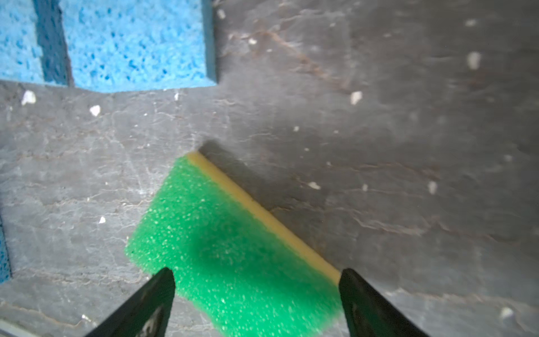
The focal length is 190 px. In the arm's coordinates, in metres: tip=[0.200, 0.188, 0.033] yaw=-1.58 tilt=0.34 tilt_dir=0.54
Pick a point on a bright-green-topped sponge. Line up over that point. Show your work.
Bright-green-topped sponge: pixel (233, 248)
Spot straight below the gripper: (257, 266)
Offset right in the image ≈ -0.014 m
Offset up in the image ≈ 0.009 m
Image right, in the arm's axes = (cos(yaw), sin(yaw)) = (cos(-1.58), sin(-1.58)) = (-0.009, -1.000)
Image up, in the arm's axes = (-sin(yaw), cos(yaw)) = (1.000, -0.009)
Move = offset right × image right + offset up × image up = -0.014 × (-0.009, -1.000) + 0.009 × (1.000, -0.009) = (0.009, 0.014) m
New position = tip + move = (0.200, 0.188) + (0.009, 0.014) = (0.209, 0.202) m
Distance to move = √(0.009² + 0.014²) = 0.017 m
Lined up already (within 0.02 m)? 0.017 < 0.02, so yes
